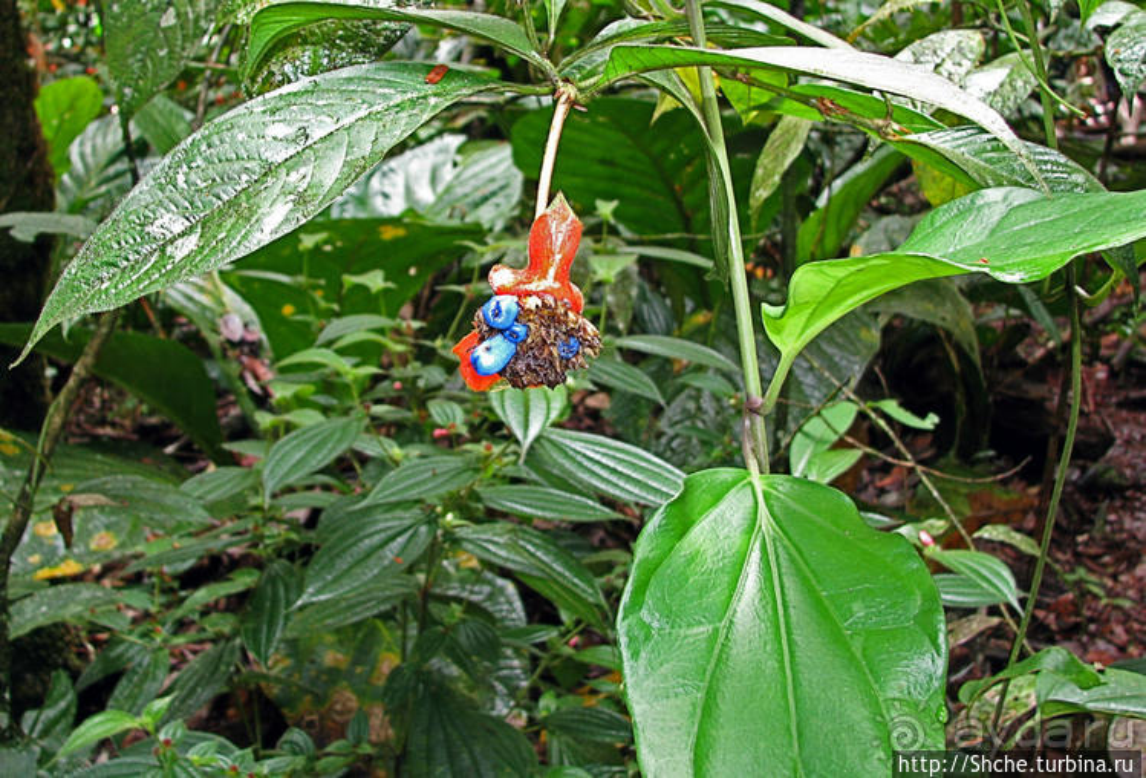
Measured in 3D, the distance from the red bract at (546,259) to the plant stem at (553,144) is 41 mm.
The estimated distance from the brown seed pod at (545,342) to the large green leaf at (250,183) is 96 mm.
From the lens, the plant stem at (553,144) is about 352 mm away.
distance from the spot at pixel (762,624) to the spot at pixel (569,349) is roughly 104 mm
Out of the red bract at (546,259) and the spot at pixel (762,624), the one further from the camera is the red bract at (546,259).
The depth of the brown seed pod is 377 mm.
The large green leaf at (250,183) sits 339 mm from the camera.
Relative to the camera, the spot at pixel (882,613) sits at a depth of 326 mm.
